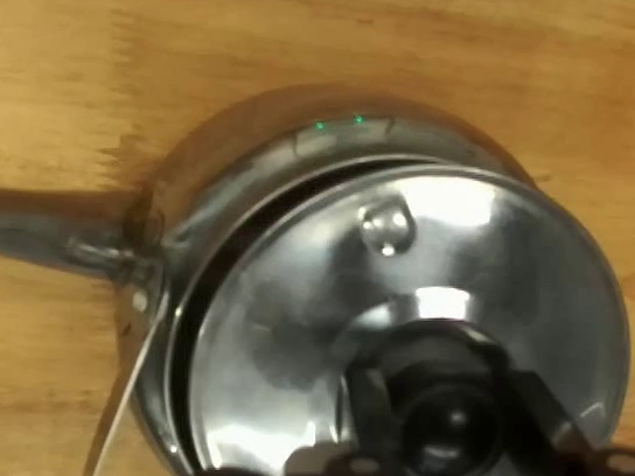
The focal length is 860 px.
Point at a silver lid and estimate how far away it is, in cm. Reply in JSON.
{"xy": [430, 242], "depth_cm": 16.9}
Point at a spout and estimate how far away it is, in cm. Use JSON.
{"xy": [56, 230], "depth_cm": 22.3}
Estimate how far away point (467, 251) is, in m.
0.170
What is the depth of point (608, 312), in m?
0.181
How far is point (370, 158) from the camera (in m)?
0.172
